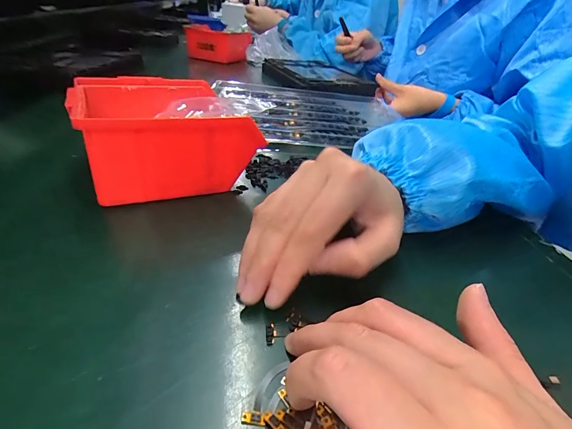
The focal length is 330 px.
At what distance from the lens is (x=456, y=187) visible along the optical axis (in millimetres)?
217

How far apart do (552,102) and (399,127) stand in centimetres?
13.5

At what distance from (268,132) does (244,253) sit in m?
0.21

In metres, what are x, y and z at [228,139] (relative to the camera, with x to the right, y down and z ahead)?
(-0.043, -0.056, 0.247)

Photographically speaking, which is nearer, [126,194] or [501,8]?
[126,194]

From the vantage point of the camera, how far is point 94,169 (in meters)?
0.22

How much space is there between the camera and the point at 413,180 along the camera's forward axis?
22.2 centimetres

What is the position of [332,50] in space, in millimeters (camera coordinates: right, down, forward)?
(124, -439, 887)

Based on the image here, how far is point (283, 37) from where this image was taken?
914 mm

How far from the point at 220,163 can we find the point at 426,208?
0.15 m

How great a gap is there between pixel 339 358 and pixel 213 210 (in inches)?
7.87

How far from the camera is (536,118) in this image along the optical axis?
0.27 m

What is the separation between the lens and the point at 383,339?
11.4 cm

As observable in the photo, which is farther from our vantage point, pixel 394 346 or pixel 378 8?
pixel 378 8

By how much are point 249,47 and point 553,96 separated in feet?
2.27

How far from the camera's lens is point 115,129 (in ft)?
0.69

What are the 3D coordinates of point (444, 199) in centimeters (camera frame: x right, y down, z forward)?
(10.5, -1.0, 21.9)

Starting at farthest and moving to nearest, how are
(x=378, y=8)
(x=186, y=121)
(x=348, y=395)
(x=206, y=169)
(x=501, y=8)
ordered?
(x=378, y=8)
(x=501, y=8)
(x=206, y=169)
(x=186, y=121)
(x=348, y=395)

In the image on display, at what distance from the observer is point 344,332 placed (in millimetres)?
125

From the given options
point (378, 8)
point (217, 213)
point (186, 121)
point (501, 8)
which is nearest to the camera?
point (186, 121)

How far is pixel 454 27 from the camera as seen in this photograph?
60.8 centimetres

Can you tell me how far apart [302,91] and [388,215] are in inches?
15.58

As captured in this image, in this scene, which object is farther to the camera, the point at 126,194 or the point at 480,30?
the point at 480,30
